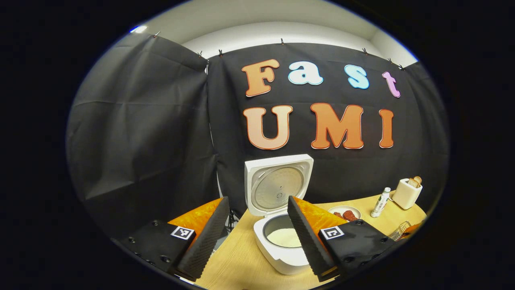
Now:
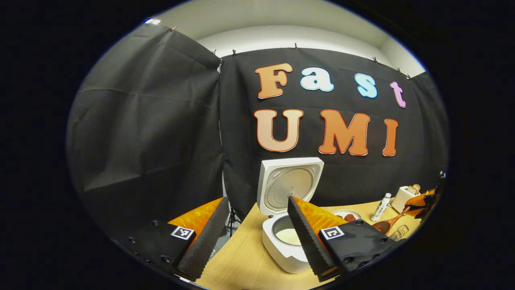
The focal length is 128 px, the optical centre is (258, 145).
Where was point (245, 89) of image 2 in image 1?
[233, 88]
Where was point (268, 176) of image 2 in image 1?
[252, 177]
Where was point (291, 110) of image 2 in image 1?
[280, 106]
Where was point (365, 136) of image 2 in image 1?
[359, 129]
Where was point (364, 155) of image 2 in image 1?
[359, 148]
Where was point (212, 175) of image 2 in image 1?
[206, 176]
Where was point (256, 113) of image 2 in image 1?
[245, 112]
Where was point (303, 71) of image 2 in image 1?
[290, 66]
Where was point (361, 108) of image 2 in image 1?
[353, 100]
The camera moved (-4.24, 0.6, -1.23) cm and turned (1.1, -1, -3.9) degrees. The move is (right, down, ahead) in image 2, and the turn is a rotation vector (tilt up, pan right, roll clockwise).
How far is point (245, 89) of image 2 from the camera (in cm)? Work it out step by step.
In image 1: (233, 88)
Lens distortion: too large to triangulate
Depth by eye: about 88.6 cm
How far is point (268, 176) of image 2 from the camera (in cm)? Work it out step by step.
In image 1: (252, 177)
Lens distortion: too large to triangulate
Depth by eye: about 32.3 cm
